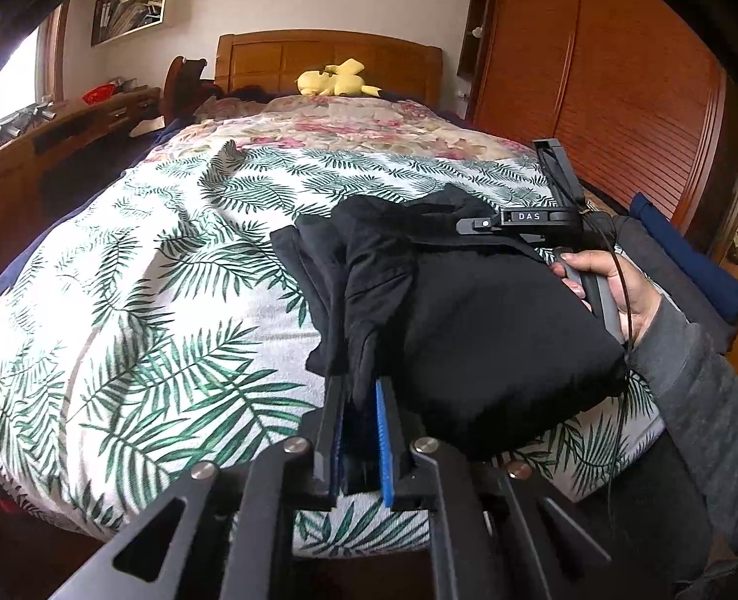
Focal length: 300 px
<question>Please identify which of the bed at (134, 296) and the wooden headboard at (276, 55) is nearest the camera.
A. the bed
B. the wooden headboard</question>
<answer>A</answer>
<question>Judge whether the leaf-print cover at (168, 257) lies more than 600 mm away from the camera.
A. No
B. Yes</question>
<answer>A</answer>
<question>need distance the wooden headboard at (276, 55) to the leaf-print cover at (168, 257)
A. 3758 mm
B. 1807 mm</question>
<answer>B</answer>
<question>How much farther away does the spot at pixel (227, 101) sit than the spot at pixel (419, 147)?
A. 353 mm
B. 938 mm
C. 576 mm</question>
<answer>A</answer>
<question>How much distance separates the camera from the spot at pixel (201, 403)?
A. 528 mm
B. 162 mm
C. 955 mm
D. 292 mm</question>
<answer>B</answer>
